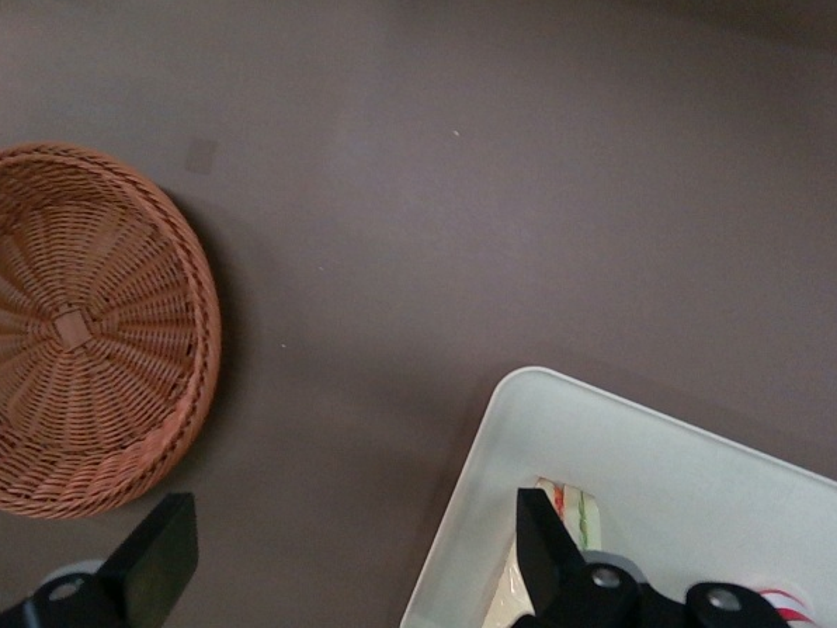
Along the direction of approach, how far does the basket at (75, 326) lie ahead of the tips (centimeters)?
30.2 centimeters
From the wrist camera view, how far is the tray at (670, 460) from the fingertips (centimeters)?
34.4 centimeters
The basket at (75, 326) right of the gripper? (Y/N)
N
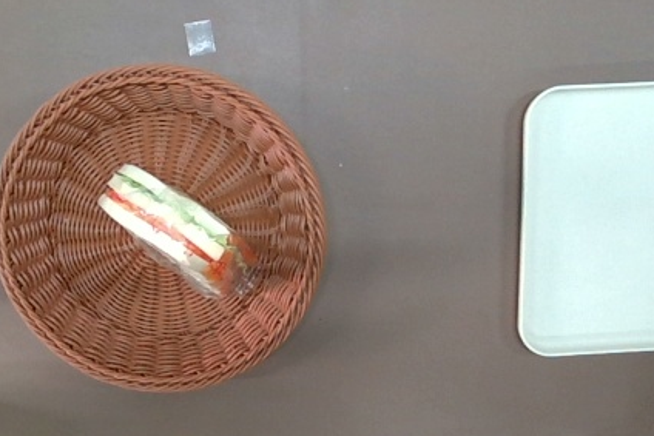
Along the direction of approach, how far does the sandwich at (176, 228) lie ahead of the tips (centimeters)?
32.1 centimeters
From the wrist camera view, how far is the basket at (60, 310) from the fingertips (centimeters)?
43.4 centimeters
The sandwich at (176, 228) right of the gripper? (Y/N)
N
